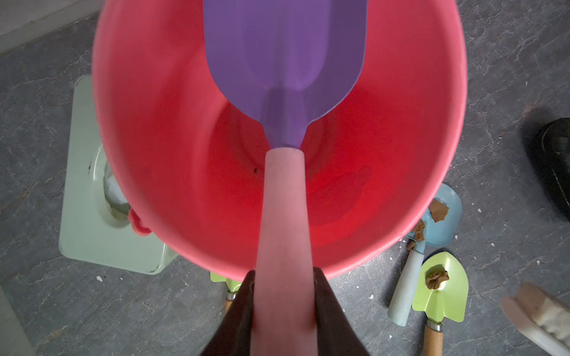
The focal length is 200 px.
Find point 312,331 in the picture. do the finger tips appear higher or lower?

Higher.

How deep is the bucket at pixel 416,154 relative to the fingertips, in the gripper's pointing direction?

About 5.7 centimeters.

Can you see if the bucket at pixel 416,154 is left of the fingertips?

No.

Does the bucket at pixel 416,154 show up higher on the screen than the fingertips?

Yes.

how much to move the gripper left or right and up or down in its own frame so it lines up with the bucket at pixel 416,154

Right 8.6 centimeters; up 3.8 centimeters.

